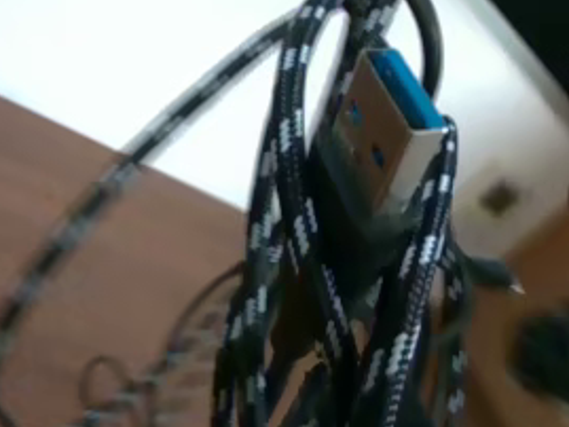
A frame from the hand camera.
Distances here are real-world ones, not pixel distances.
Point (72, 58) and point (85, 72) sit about 20 mm from each other.
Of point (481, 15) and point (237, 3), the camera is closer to point (237, 3).
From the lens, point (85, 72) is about 666 mm away.
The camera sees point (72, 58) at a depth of 651 mm.
